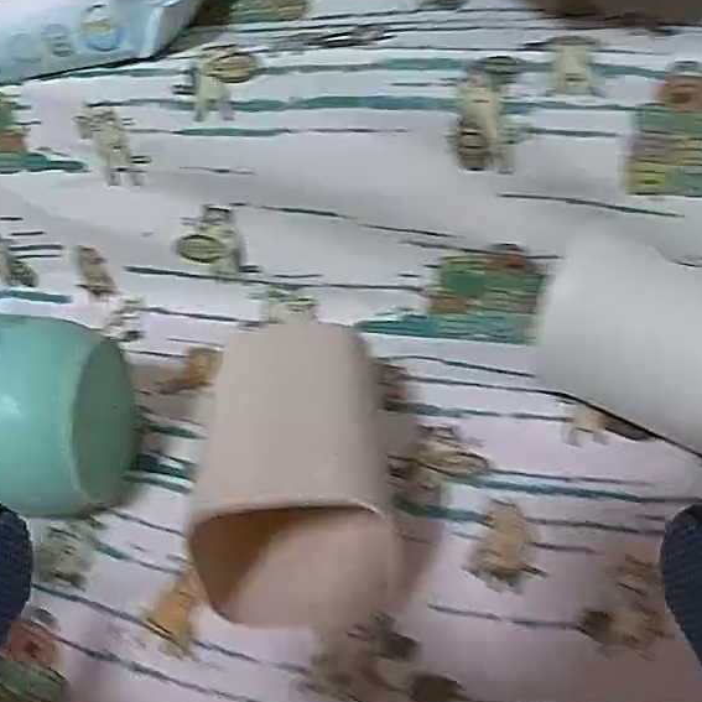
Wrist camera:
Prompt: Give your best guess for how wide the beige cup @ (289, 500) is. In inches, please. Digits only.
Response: 2.5

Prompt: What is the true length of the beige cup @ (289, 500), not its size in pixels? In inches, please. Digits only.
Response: 4.7

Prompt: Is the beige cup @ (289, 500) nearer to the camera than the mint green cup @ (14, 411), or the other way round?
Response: beige cup

